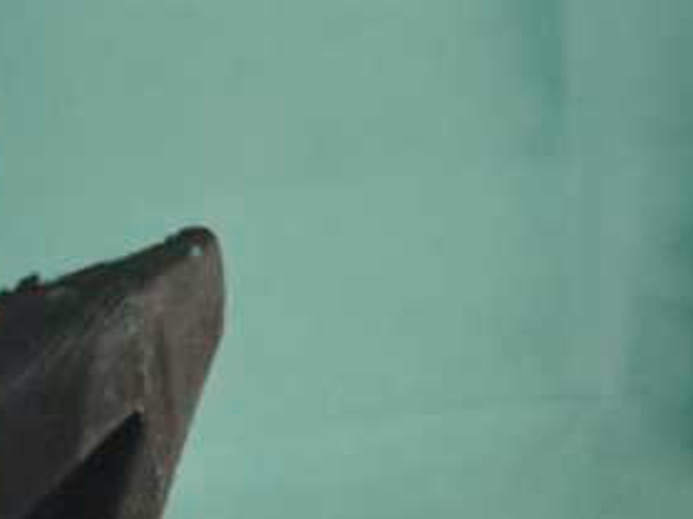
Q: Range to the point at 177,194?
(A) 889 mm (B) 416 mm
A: B
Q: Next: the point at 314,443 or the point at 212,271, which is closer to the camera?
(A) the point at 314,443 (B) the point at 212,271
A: B
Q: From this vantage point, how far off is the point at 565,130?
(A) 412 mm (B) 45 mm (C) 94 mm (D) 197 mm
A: A
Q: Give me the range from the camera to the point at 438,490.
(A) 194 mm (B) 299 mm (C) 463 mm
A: C
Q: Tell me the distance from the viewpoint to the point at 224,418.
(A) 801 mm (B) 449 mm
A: B
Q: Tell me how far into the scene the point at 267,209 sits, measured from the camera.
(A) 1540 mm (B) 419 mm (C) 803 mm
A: B
